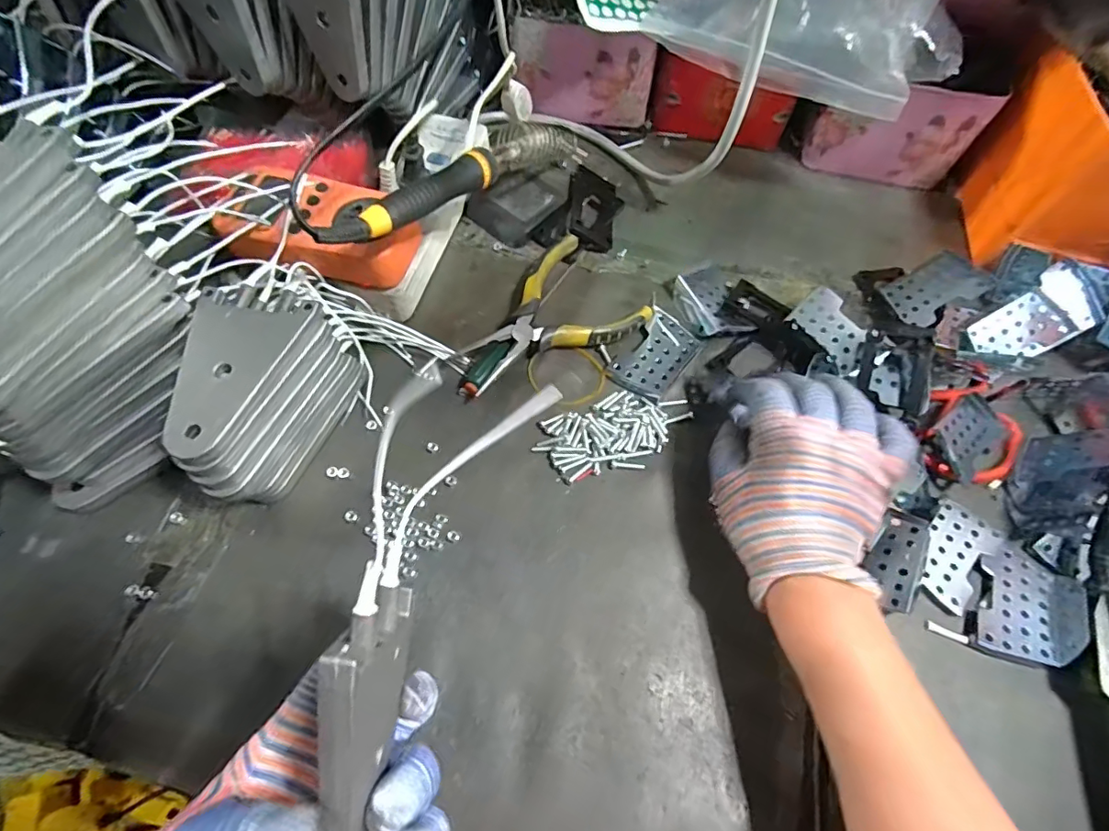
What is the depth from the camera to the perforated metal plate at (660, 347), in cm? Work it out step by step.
Opposite edges: (677, 320), (625, 388)
Physical size parallel to the image plane ≈ 6.5 cm
Size in pixels = √((677 - 625)² + (388 - 320)²) = 86 px
Focal length ≈ 520 px
Distance = focal length · physical size / size in pixels = 520 · 6.5 / 86 = 39.3 cm
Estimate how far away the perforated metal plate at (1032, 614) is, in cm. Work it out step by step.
Opposite edges: (1020, 548), (1021, 661)
Physical size parallel to the image plane ≈ 6.8 cm
Size in pixels = √((1021 - 1020)² + (661 - 548)²) = 113 px
Distance = focal length · physical size / size in pixels = 520 · 6.8 / 113 = 31.3 cm
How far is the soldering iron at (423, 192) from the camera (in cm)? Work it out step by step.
Opposite edges: (312, 237), (566, 131)
Physical size parallel to the image plane ≈ 18.4 cm
Size in pixels = √((566 - 312)² + (237 - 131)²) = 275 px
Distance = focal length · physical size / size in pixels = 520 · 18.4 / 275 = 34.8 cm
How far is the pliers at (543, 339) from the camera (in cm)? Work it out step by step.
Opposite edges: (580, 249), (460, 381)
Physical size parallel to the image plane ≈ 13.4 cm
Size in pixels = √((580 - 460)² + (381 - 249)²) = 178 px
Distance = focal length · physical size / size in pixels = 520 · 13.4 / 178 = 39.1 cm
